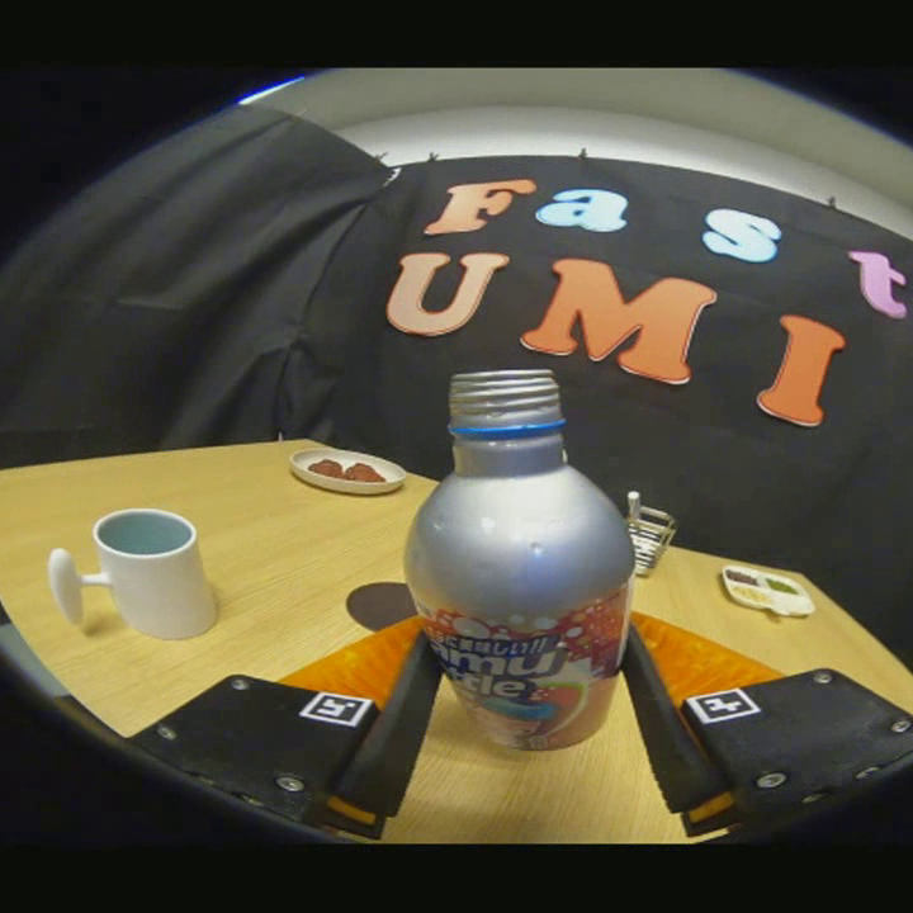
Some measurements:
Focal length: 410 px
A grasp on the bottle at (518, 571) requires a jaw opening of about 60 mm.
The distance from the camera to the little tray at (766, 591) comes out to 605 mm.
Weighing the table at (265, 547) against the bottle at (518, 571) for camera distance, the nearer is the bottle.
